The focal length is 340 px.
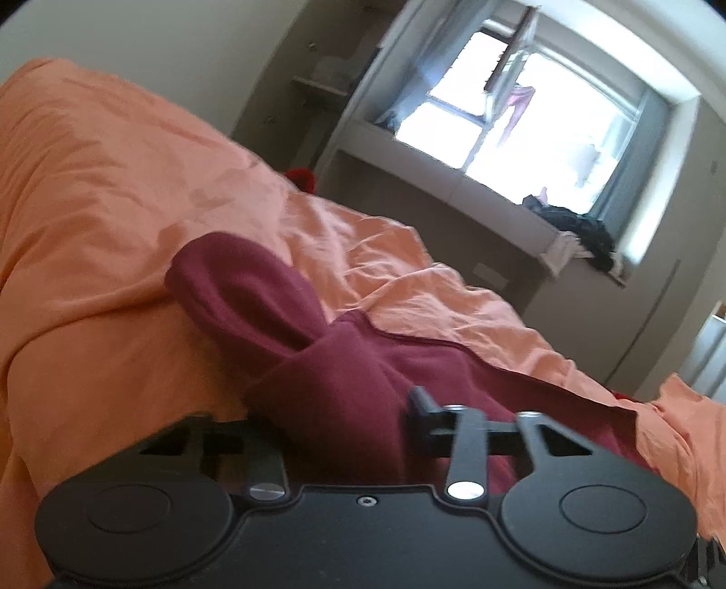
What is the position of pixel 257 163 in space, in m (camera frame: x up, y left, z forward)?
(0.382, 0.281, 0.751)

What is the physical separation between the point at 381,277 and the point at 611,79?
107.43 inches

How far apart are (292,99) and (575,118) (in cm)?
222.0

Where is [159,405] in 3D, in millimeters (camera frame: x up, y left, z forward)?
(-37, 89, 120)

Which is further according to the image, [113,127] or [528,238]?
[528,238]

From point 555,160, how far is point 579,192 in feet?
1.042

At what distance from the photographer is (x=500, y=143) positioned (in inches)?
90.12

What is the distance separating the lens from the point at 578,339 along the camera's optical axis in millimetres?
1691

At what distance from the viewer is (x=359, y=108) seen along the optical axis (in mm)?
1631

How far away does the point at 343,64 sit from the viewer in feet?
5.642

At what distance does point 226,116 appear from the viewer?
1.477 metres

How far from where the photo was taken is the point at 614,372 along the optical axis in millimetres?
1680

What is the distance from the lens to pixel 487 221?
167.3 centimetres

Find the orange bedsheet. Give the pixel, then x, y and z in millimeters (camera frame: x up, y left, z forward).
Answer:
[114,190], at (98, 198, 193)

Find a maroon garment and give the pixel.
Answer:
(345, 363)

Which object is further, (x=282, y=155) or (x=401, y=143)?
(x=282, y=155)

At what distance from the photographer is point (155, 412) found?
117mm

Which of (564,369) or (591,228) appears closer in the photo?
(564,369)

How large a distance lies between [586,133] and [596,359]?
6.092ft
